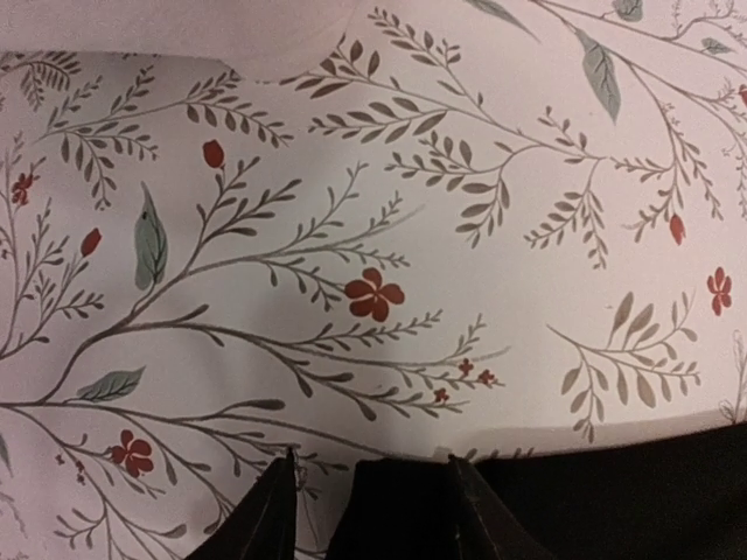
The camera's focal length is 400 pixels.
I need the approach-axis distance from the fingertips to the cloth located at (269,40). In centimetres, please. Roughly 5.1 cm.
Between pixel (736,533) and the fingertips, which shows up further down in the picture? Pixel (736,533).
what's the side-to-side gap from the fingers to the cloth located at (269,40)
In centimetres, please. 2.8 cm to the left.
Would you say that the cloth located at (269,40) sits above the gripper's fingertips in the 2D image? Yes.
